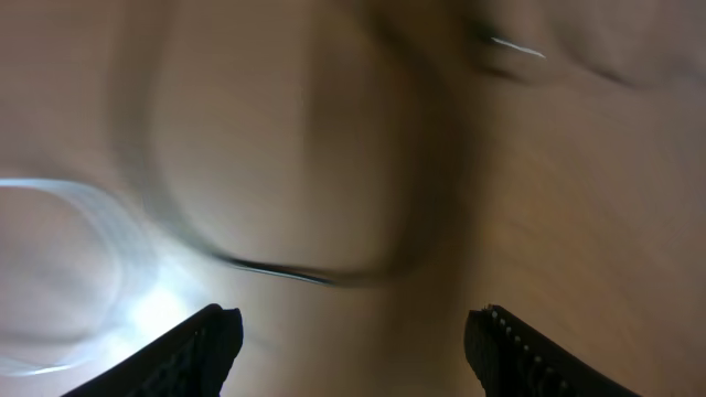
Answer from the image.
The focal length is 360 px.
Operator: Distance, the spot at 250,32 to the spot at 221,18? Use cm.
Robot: 2.0 cm
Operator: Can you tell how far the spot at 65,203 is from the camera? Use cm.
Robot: 21.9 cm
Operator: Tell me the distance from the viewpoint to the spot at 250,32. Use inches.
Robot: 9.3 in
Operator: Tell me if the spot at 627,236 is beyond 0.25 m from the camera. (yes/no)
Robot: yes
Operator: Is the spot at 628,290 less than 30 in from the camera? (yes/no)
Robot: yes
